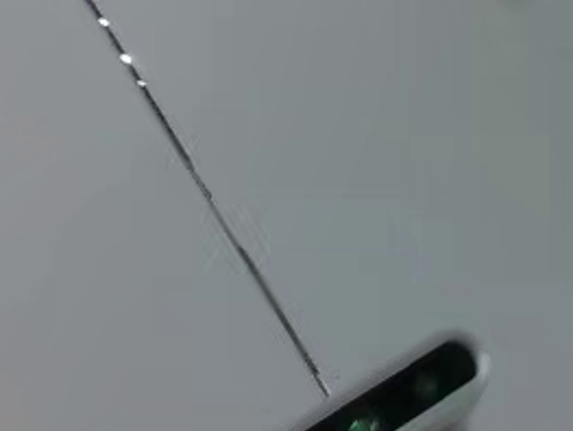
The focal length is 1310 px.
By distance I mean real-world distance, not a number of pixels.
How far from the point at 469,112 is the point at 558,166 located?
7.0cm

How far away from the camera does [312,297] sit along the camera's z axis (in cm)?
85.3

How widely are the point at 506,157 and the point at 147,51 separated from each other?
0.243m

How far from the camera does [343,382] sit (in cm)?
85.5

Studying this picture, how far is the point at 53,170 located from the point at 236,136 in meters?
0.115

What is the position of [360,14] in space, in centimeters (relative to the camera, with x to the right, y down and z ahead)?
(4.8, -13.2, 85.5)

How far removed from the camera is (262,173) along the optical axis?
0.853 metres

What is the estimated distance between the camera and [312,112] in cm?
85.4

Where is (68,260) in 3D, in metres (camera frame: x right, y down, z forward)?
(-0.135, 0.027, 0.851)

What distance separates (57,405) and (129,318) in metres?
0.067

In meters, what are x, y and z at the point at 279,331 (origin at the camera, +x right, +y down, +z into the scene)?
(-0.004, 0.074, 0.854)

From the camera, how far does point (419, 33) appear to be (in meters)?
0.856

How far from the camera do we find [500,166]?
85.7 centimetres

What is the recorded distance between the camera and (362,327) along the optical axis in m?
0.854

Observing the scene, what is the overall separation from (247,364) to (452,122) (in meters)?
0.203

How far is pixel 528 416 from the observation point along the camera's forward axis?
0.857m

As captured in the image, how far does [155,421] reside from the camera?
2.793ft

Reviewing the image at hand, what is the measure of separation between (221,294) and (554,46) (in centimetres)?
27.1
